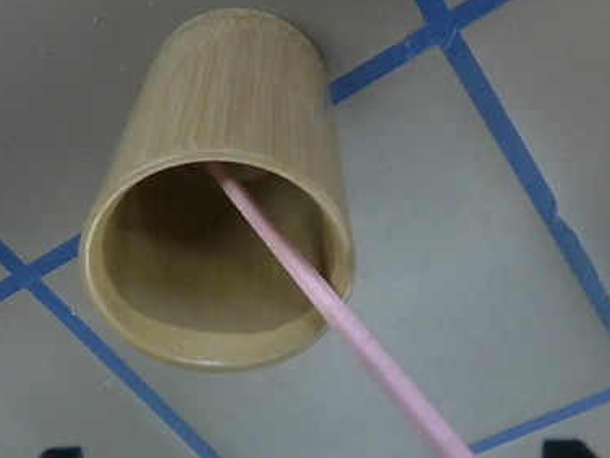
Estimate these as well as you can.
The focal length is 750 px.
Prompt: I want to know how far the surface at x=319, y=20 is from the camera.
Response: 30.8 cm

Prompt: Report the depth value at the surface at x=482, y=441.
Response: 44.5 cm

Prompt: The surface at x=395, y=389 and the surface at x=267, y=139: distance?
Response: 8.0 cm

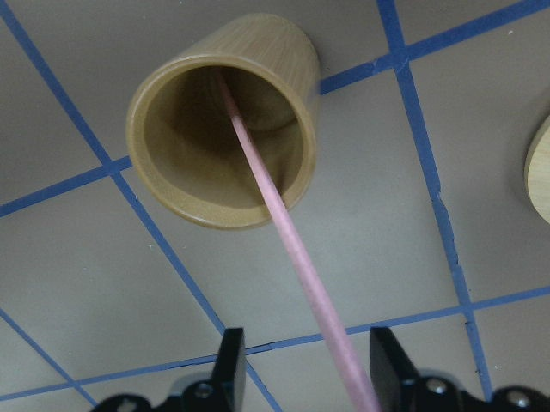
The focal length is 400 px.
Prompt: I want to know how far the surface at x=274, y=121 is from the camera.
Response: 27.8 cm

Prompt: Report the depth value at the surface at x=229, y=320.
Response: 40.5 cm

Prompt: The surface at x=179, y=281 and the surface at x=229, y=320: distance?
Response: 6.6 cm

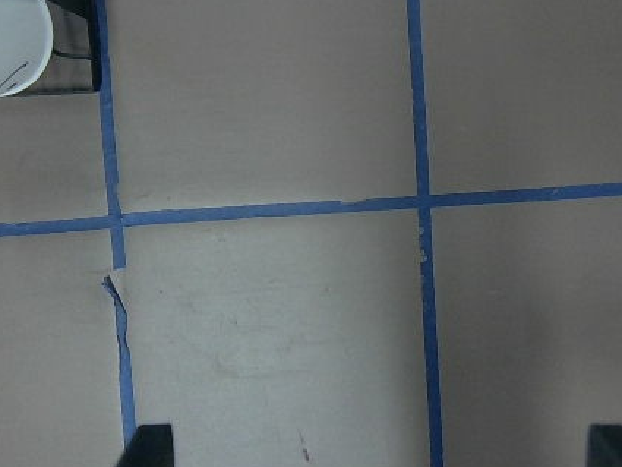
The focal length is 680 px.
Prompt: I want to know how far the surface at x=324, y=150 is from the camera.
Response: 51.8 cm

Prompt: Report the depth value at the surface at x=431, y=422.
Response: 53.8 cm

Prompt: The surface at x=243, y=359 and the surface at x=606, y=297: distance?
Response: 28.6 cm

